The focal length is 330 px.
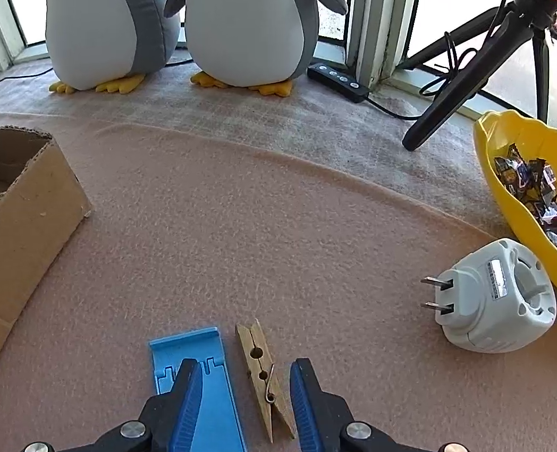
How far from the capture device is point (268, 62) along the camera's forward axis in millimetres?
272

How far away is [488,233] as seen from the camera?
206 millimetres

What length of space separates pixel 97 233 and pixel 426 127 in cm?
26.0

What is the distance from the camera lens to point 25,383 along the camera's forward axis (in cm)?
12.6

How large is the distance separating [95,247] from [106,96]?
0.714ft

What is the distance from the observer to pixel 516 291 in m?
0.12

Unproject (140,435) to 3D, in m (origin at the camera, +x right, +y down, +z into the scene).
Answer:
(-0.034, 0.051, 0.063)

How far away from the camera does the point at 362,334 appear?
0.519ft

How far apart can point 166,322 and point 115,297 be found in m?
0.04

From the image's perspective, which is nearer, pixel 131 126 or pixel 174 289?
pixel 174 289

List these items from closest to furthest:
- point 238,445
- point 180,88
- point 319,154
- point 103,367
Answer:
point 238,445 < point 103,367 < point 319,154 < point 180,88

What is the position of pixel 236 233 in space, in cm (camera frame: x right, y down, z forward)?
(-2.5, 0.5, 19.3)

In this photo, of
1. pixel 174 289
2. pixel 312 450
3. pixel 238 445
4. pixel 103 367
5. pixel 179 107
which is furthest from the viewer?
pixel 179 107

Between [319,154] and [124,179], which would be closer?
[124,179]

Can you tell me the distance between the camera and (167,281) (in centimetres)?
17.2

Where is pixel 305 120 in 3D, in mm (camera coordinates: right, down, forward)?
(24, -92, 275)

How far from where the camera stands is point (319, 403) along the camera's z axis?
84 millimetres

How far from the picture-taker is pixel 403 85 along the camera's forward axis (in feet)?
1.04

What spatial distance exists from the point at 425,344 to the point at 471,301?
0.04 meters

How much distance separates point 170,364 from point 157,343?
0.040ft

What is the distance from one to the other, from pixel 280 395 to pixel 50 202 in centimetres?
16.5

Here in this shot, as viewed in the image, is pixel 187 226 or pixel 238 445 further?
pixel 187 226

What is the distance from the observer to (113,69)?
0.30 m
